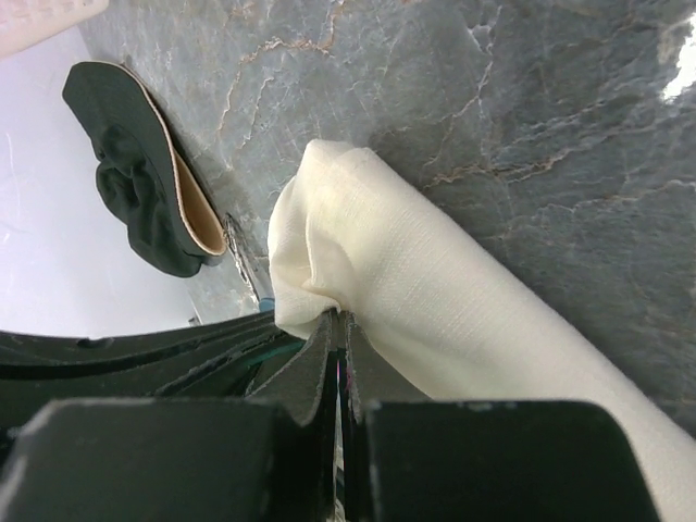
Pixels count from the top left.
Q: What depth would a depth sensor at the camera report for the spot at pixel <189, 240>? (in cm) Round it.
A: 32 centimetres
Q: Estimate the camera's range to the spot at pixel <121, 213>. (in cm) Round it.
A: 45 centimetres
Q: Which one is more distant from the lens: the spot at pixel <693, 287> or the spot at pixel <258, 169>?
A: the spot at pixel <258, 169>
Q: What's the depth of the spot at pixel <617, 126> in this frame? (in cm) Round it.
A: 9 centimetres
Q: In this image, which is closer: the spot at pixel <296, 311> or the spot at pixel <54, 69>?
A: the spot at pixel <296, 311>
